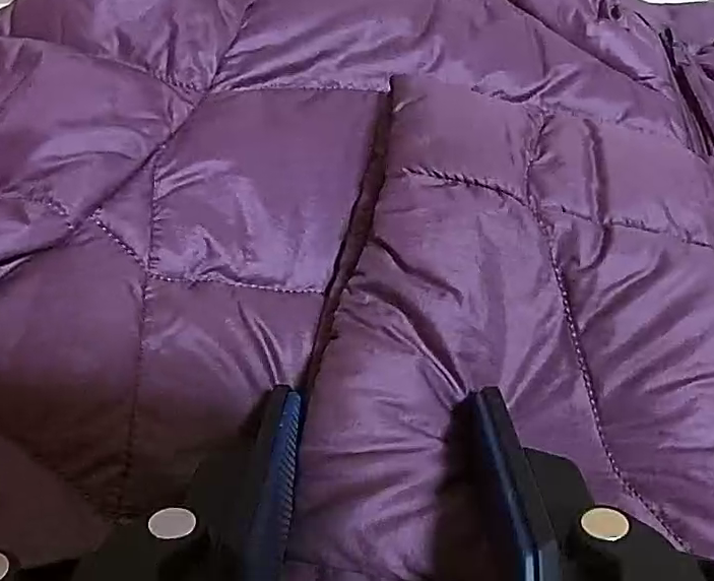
Prompt: The purple quilted puffer jacket at (640, 237) is how far from the camera?
Response: 152 millimeters

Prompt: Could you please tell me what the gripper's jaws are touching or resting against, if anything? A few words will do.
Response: Shiny purple quilted fabric

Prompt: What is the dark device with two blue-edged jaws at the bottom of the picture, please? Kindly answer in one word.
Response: Gripper

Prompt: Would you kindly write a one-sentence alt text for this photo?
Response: The two jaws of a gripper reach toward a shiny purple quilted puffer jacket.

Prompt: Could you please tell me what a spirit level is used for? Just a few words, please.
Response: Checking if surfaces are level

Prompt: The point at (585, 120) is less than 75 millimeters from camera, true? Return a boolean.
Response: false

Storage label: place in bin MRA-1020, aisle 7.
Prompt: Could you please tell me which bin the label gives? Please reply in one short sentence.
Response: The label gives bin MRA-1020.

